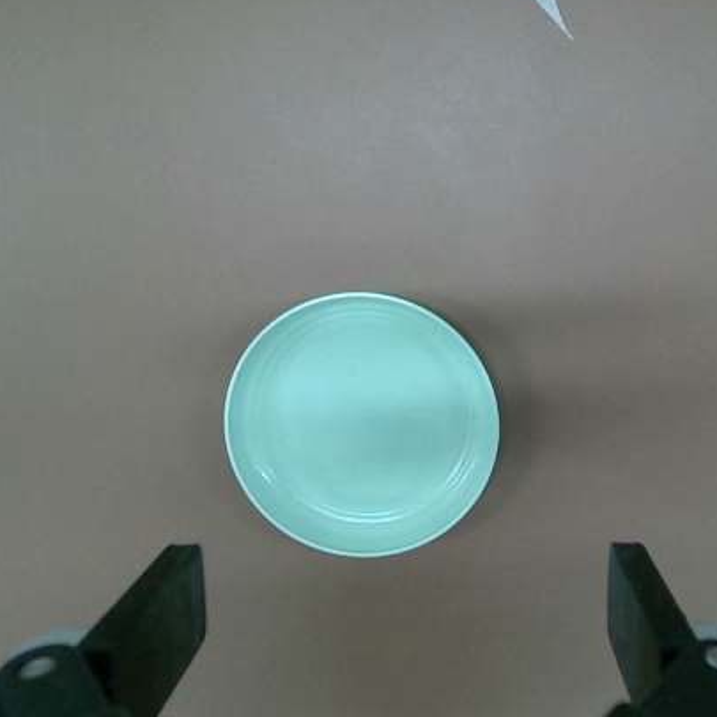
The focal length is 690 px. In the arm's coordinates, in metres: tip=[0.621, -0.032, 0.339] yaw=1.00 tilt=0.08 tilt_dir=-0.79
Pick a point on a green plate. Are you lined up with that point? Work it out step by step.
Green plate: at (362, 406)
Going straight down, the gripper lands at: (446, 306)
Error right in the picture ≈ -0.064 m
Error up in the picture ≈ -0.072 m
Picture right, in the arm's axes = (cos(yaw), sin(yaw)) = (cos(1.00), sin(1.00)) = (0.540, 0.841)
Picture up, in the arm's axes = (-sin(yaw), cos(yaw)) = (-0.841, 0.540)
Move = error right × picture right + error up × picture up = -0.064 × (0.540, 0.841) + (-0.072) × (-0.841, 0.540) = (0.026, -0.093) m
Goal = tip + move = (0.621, -0.032) + (0.026, -0.093) = (0.647, -0.125) m
Length of the move = √(0.026² + (-0.093)²) = 0.097 m
Lined up (within 0.02 m)? 0.097 ≥ 0.02, so no
